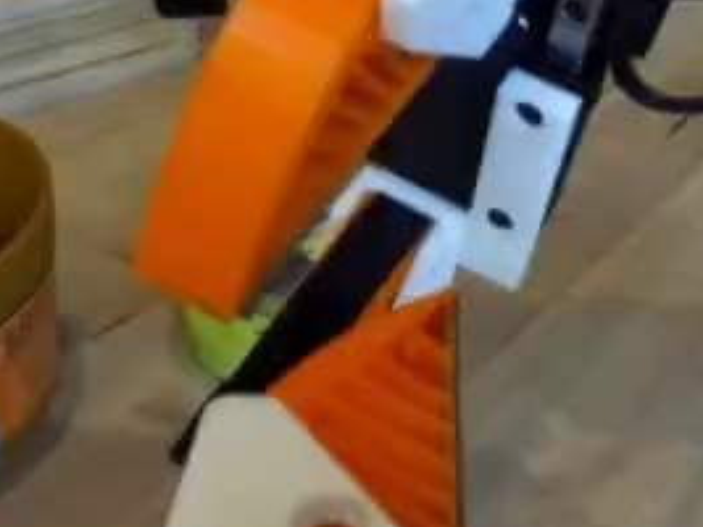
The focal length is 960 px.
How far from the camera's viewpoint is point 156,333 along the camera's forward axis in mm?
432

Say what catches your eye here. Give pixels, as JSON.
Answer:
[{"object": "lime-green disc", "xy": [225, 335]}]

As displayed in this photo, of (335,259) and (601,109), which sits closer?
(335,259)

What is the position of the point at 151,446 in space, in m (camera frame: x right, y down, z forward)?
(-0.077, 0.071, 0.379)

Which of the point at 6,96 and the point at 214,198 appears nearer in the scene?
the point at 214,198

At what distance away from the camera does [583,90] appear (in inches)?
8.96

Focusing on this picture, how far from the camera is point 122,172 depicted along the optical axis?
54.2cm

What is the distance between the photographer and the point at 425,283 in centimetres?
25.9

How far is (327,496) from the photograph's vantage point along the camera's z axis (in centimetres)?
10.8

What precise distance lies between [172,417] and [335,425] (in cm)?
28.2

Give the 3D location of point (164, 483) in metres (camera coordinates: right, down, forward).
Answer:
(-0.069, 0.082, 0.363)

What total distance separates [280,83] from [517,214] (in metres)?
0.130

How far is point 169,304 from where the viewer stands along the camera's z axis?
1.471 ft

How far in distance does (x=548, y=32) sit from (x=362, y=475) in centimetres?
13.6

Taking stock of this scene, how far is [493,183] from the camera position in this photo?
0.826 feet

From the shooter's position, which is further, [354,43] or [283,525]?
[354,43]

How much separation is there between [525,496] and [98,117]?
0.359 meters

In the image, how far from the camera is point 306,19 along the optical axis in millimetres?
138
